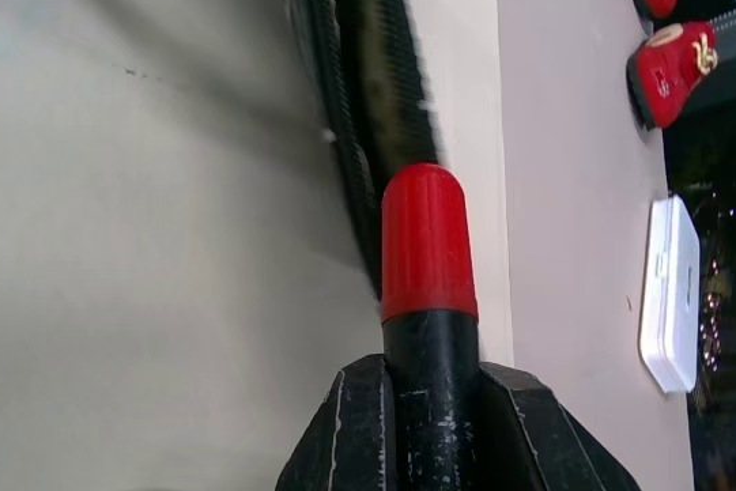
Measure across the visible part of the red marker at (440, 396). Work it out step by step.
True span ≈ 1.2 cm
Edge pixels: (396, 399), (472, 394)
Span in the image = √((472 − 396)² + (399 − 394)²) = 76 px
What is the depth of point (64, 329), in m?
0.132
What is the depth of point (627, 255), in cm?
52.9
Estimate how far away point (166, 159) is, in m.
0.160
